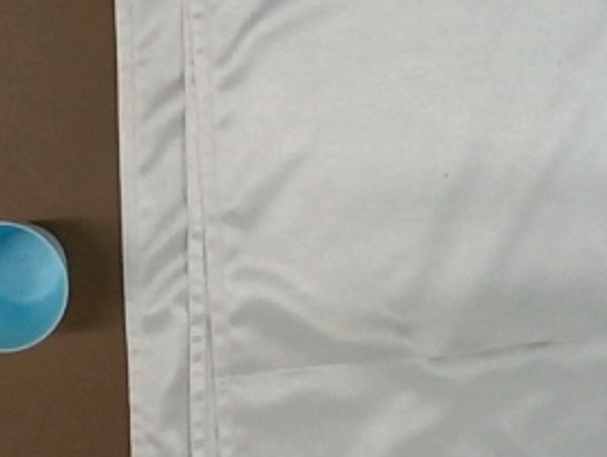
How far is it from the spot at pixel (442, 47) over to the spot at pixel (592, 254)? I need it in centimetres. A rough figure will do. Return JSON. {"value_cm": 17}
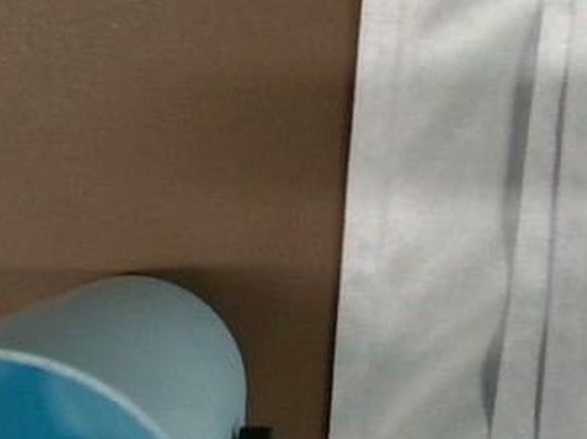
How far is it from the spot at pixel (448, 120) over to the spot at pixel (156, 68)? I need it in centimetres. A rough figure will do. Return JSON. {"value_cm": 7}
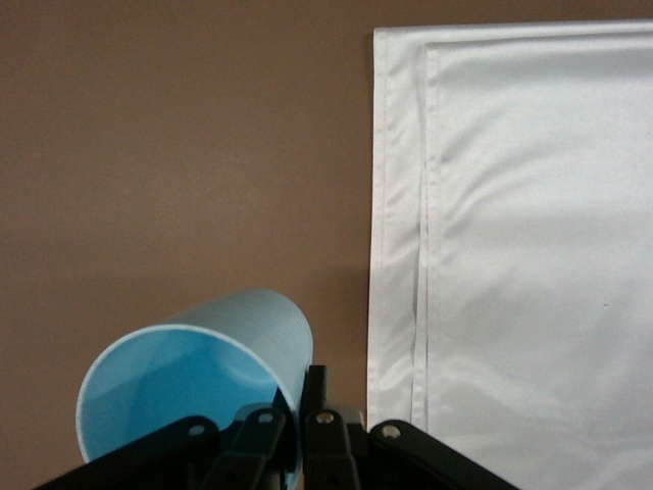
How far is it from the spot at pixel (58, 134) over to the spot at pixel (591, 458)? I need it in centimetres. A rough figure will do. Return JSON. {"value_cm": 58}
